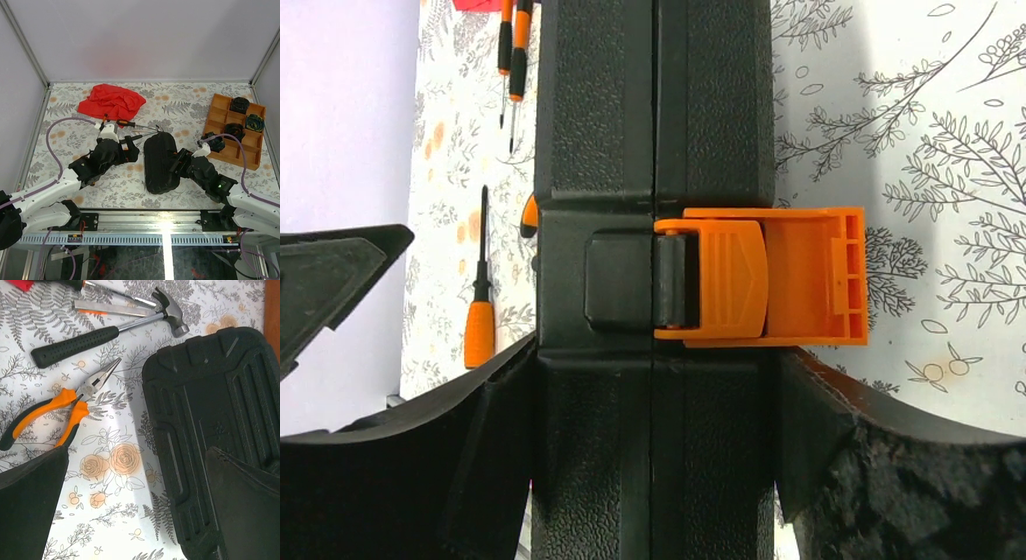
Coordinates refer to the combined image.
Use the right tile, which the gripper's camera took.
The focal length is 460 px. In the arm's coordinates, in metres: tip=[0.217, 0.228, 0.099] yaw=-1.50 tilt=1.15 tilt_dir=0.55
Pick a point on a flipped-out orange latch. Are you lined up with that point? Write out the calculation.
Flipped-out orange latch: pixel (769, 276)
Spot straight below the gripper: (801, 334)
Error right in the image ~ 0.042 m (measured parallel to the ground, though from here the point appears left of the landing spot)
Error up in the image ~ 0.019 m
Image right, in the arm's axes = (cos(yaw), sin(yaw)) = (cos(-1.50), sin(-1.50)) = (0.071, -0.997)
Image up, in the arm's axes = (-sin(yaw), cos(yaw)) = (0.997, 0.071)
Move = error right * image right + error up * image up = 0.042 * (0.071, -0.997) + 0.019 * (0.997, 0.071) = (0.022, -0.041) m
New position = tip + move = (0.217, 0.228) + (0.022, -0.041) = (0.239, 0.187) m
Distance to move = sqrt(0.022**2 + (-0.041)**2) = 0.047 m
Lined up (within 0.02 m)? 0.047 >= 0.02, so no
